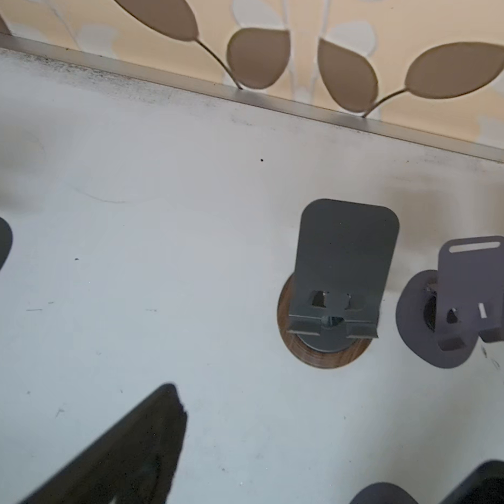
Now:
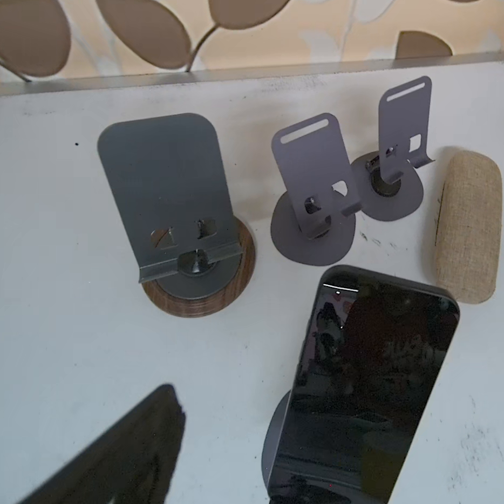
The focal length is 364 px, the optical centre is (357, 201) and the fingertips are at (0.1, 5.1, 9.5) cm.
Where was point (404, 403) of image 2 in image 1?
out of view
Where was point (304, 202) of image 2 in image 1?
[447, 311]
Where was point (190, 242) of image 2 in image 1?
[337, 309]
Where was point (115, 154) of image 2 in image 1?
[315, 223]
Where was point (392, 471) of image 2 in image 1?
out of view
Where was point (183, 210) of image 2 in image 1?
[344, 284]
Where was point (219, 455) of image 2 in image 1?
out of view
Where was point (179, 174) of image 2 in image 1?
[355, 255]
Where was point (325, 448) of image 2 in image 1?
out of view
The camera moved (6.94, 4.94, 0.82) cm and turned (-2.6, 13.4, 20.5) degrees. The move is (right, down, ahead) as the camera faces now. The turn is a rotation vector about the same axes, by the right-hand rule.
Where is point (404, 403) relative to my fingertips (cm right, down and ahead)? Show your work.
Same point in image 1: out of view, so can't triangulate
Depth by eye ~ 19.4 cm
Right of the camera ~ 2.5 cm
Down from the camera ~ 10.1 cm
From the fingertips = (right, down, depth) - fingertips = (2.5, 10.1, 19.4) - (0.1, 5.1, 9.5) = (2.4, 5.0, 9.9) cm
Would closing now pinch that exact spot? no
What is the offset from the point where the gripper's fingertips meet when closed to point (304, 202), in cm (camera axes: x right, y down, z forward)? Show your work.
Same point in image 1: (447, 311)
Lens distortion: small
With the camera's turn undone = (447, 311) rotated by (2.6, -13.4, -20.5) degrees = (389, 268)
Disparity in x = 389 - 304 = 85 px
Pixels from centre = 389 - 357 = 32 px
Depth = (focal length * move right - pixels from centre * move ahead) / disparity = (364 * 6.94 - 32 * 0.82) / 85 = (2526.16 - 26.24) / 85 = 2499.92 / 85 = 29.4 cm
Right of the camera = (x - centre x) * depth / focal length = (304 - 357) * 29.4 / 364 = -4.3 cm
Down from the camera = (y - centre y) * depth / focal length = (202 - 201) * 29.4 / 364 = 0.1 cm
From the fingertips = (right, down, depth) - fingertips = (-4.3, 0.1, 29.4) - (0.1, 5.1, 9.5) = (-4.4, -5.0, 19.9) cm
Would closing now pinch that exact spot? no
